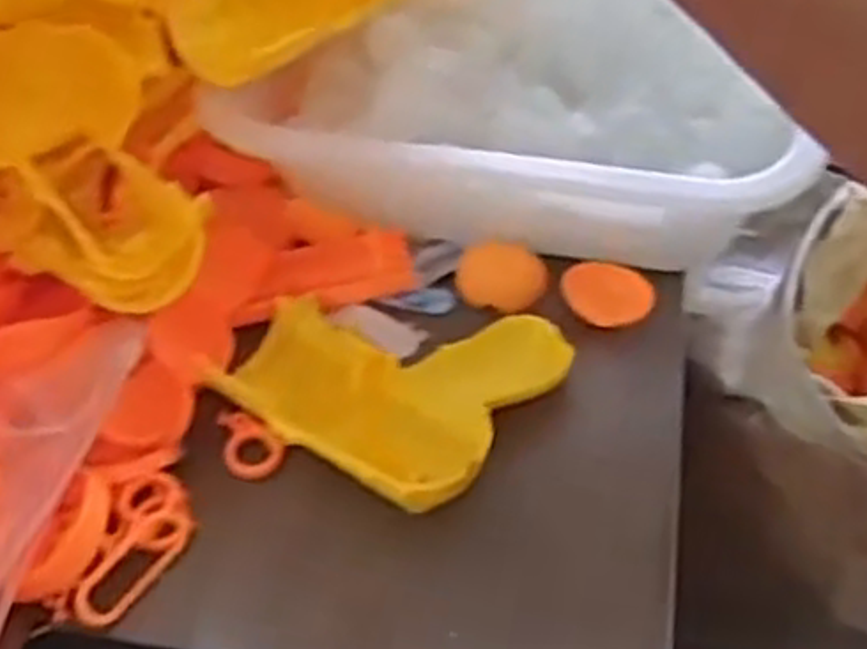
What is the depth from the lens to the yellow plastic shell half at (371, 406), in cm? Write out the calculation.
Opposite edges: (212, 378), (566, 378)
Real span across the view ≈ 15.7 cm
Span in pixels = 566 − 212 = 354 px
Focal length ≈ 1190 px
Depth = focal length × real span ÷ span in pixels = 1190 × 15.7 ÷ 354 = 52.8 cm
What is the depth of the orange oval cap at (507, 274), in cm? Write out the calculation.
Opposite edges: (454, 280), (549, 279)
Real span across the view ≈ 4.6 cm
Span in pixels = √((549 − 454)² + (280 − 279)²) = 95 px
Depth = focal length × real span ÷ span in pixels = 1190 × 4.6 ÷ 95 = 57.6 cm
